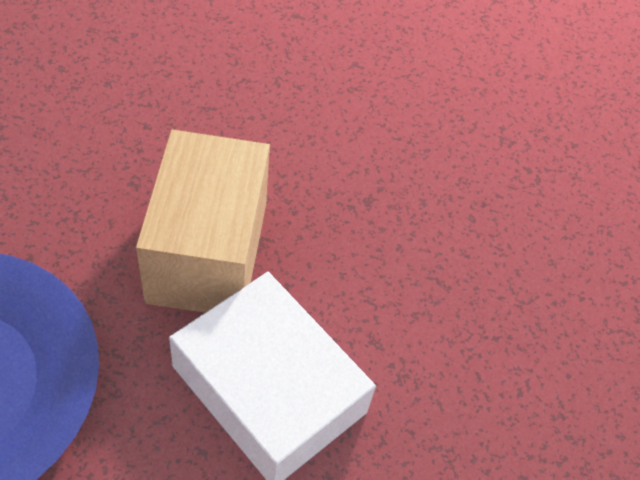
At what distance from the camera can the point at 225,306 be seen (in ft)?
1.473

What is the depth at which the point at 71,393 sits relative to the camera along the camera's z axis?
437 mm

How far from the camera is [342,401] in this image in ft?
1.391

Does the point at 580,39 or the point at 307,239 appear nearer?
the point at 307,239

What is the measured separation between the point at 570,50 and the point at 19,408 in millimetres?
461

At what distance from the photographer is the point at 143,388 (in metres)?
0.456

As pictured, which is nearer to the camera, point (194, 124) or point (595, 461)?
point (595, 461)

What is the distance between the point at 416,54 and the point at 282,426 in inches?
12.67

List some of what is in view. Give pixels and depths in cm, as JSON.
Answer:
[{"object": "block", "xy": [203, 221], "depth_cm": 45.2}]

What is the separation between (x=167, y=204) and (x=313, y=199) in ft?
0.373

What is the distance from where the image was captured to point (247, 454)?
1.433ft

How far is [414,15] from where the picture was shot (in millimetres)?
649

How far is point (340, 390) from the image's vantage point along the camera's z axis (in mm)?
427

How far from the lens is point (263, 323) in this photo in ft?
1.461

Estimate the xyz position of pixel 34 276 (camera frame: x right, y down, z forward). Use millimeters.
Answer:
(-158, 20, 472)

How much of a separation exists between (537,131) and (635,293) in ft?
0.445

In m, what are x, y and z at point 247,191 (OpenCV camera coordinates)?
(-0.040, -0.027, 0.466)

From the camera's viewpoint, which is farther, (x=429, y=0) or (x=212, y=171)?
(x=429, y=0)
